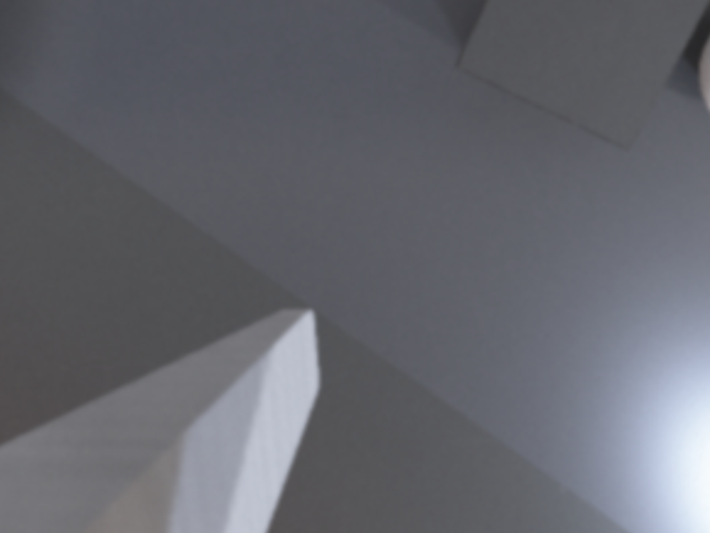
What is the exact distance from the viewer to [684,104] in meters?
0.206

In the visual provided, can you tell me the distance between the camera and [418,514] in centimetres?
28.3

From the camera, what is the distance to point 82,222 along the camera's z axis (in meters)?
0.267

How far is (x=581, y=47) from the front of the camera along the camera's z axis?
0.170 metres

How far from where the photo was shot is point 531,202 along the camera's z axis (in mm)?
228

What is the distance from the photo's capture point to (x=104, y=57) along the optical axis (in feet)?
0.791

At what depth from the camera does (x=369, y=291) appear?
25.1cm

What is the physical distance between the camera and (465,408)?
0.260 m
